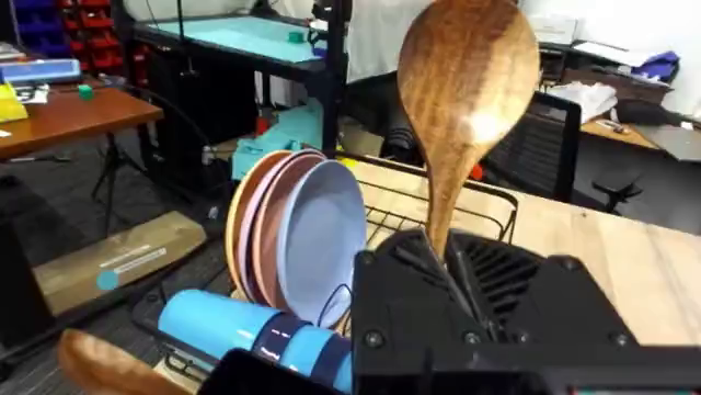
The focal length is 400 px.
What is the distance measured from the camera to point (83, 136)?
113.0 cm

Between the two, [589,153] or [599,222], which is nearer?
[599,222]

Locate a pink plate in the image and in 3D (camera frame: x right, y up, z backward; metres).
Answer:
(252, 214), at (-0.086, -0.012, -0.362)

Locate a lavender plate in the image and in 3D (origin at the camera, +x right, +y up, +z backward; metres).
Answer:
[318,247], at (-0.032, -0.051, -0.442)

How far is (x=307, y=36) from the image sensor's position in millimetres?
1933

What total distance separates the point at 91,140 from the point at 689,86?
11.391 feet

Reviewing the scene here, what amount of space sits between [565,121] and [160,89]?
1792mm

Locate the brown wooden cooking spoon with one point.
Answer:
[466, 99]

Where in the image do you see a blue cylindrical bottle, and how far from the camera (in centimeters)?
(252,328), 33.2 centimeters

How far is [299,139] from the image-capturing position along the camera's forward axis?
203.1 cm

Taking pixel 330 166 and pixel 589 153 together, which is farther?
pixel 589 153

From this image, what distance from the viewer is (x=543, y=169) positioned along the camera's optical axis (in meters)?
1.361

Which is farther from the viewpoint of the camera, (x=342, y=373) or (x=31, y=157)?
(x=31, y=157)

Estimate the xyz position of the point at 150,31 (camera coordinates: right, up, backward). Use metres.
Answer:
(-0.915, 0.791, -1.855)

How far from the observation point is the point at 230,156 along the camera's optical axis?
89.26 inches

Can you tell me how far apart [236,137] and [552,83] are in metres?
1.668

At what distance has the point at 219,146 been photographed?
2.278 metres

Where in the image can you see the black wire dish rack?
[393, 219]

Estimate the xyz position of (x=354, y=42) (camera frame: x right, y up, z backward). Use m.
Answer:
(0.025, 0.563, -1.413)

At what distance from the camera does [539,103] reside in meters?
1.220

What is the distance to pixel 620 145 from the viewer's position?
172.8 centimetres

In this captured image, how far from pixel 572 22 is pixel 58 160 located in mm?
3018
